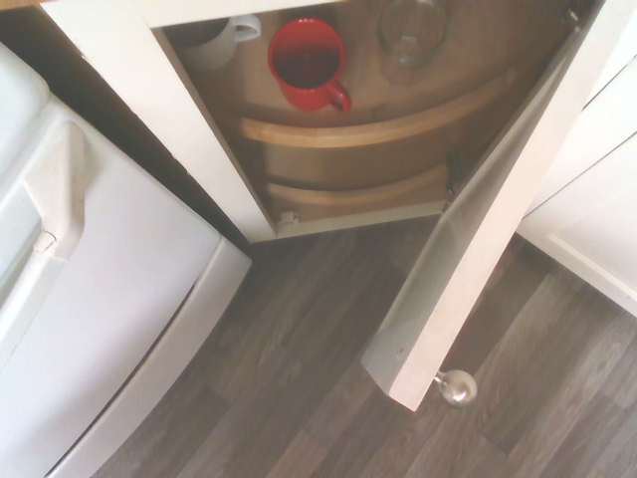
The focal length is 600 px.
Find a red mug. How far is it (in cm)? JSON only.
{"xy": [306, 54], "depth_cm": 73.7}
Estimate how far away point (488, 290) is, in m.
1.169
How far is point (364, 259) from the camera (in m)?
1.193
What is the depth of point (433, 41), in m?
0.735
